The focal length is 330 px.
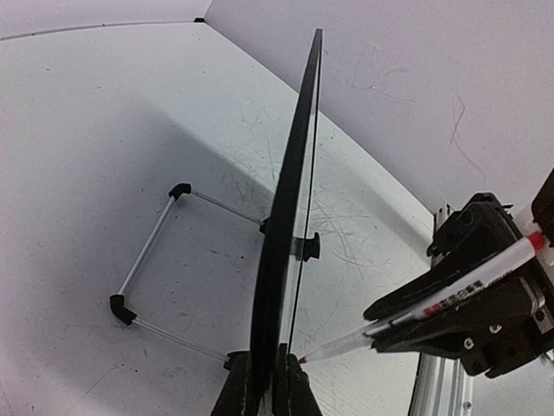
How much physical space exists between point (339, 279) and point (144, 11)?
0.61 metres

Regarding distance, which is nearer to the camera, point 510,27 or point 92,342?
point 92,342

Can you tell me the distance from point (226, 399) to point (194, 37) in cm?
71.5

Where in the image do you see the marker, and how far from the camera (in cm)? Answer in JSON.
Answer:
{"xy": [425, 305], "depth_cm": 14.0}

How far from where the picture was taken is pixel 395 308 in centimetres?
15.0

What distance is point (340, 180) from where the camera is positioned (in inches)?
21.75

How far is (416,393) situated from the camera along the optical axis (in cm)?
33.2

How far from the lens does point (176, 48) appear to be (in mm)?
554

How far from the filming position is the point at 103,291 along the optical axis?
0.23 meters

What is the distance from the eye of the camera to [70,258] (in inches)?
9.10

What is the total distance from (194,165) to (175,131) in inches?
2.34

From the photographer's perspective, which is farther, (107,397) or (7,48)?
(7,48)

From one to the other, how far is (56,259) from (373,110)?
0.62 metres

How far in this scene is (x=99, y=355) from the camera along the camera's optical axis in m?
0.20

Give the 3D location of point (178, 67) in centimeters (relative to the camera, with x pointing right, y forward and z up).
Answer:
(-16.5, 51.3, 23.7)

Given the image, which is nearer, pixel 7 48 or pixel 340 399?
pixel 340 399

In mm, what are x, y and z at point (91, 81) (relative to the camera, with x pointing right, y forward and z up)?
(-244, 372, 165)

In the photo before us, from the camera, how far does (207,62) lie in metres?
0.58
